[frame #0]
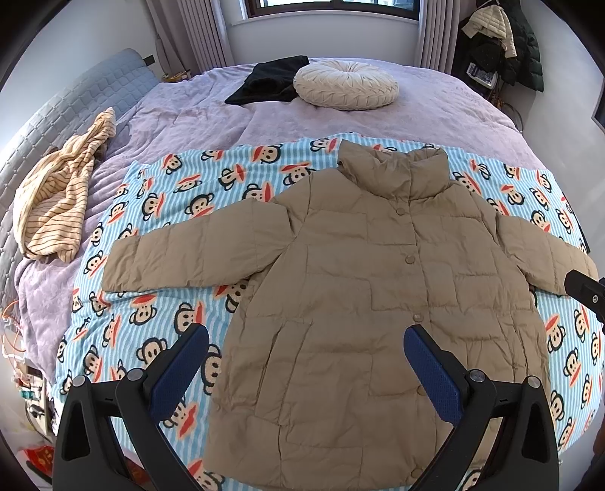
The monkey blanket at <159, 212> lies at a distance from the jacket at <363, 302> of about 0.50 m.
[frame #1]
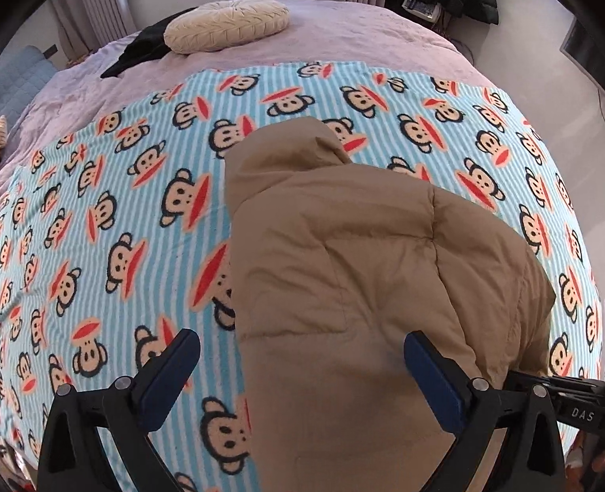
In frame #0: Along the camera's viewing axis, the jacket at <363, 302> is 0.32 m out.
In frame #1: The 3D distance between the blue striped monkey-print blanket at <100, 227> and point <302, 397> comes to 0.35 m.
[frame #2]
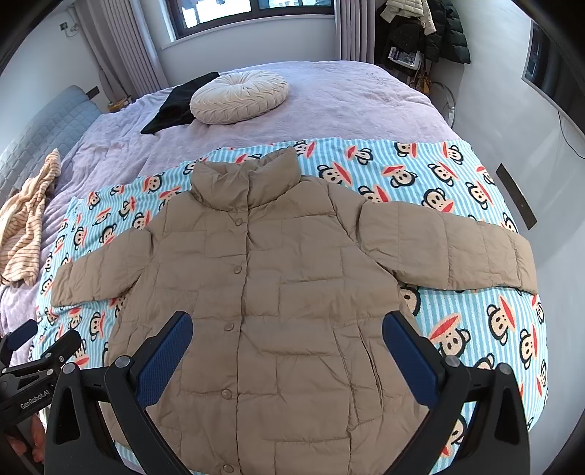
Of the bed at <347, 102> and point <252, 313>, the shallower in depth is point <252, 313>.
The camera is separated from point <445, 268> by 0.31 m.
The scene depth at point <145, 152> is 0.67 m.
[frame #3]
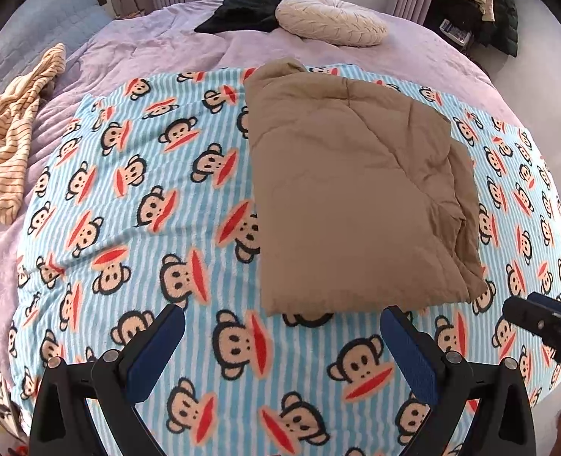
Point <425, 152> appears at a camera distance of 0.21 m.
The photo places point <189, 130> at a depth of 0.37 m.
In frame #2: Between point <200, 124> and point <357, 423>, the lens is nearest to point <357, 423>.
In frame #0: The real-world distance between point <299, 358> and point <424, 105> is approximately 0.88 m.
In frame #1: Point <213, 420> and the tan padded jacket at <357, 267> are 0.19 m apart.
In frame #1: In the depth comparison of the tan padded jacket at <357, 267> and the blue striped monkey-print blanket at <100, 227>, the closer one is the tan padded jacket.
